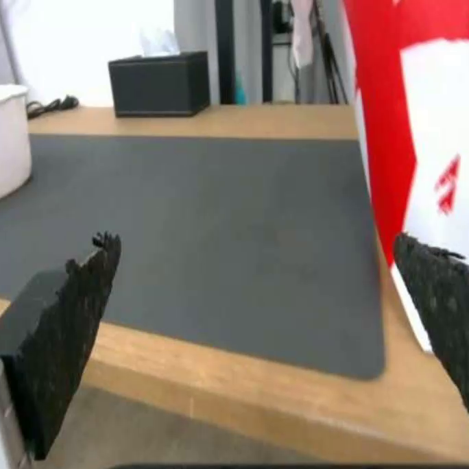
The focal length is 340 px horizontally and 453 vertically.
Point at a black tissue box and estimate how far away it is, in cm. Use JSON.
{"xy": [151, 86], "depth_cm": 75.2}
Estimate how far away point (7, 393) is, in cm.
7.6
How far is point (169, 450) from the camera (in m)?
1.16
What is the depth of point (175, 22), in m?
0.86
